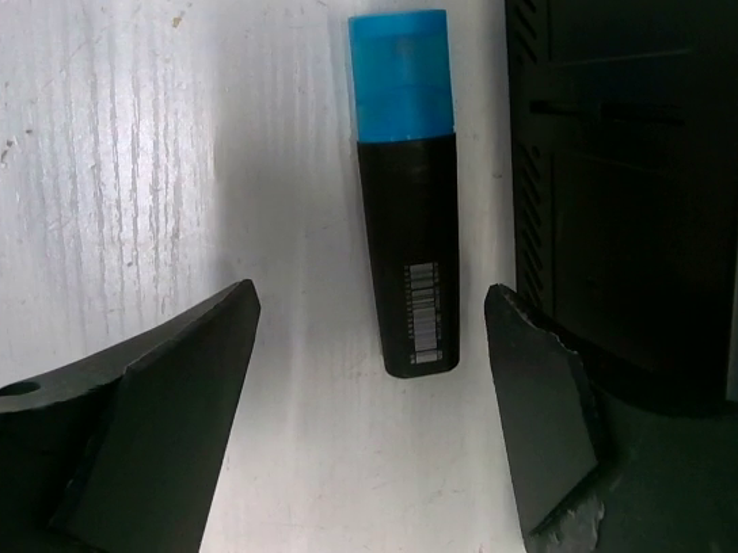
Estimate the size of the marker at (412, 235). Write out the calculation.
Actual size ≈ 10.3 cm
Edges: (396, 13), (423, 375)
Size in the image = √((423 - 396)² + (375 - 13)²) = 363 px
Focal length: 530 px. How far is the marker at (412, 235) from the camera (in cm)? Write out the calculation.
Distance = focal length × actual size / size in the image = 530 × 10.3 / 363 = 15.0 cm
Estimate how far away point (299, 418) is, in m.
0.172
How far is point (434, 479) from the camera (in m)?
0.188
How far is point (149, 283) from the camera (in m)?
0.153
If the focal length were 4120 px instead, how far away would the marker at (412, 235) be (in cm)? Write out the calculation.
Distance = focal length × actual size / size in the image = 4120 × 10.3 / 363 = 116.9 cm
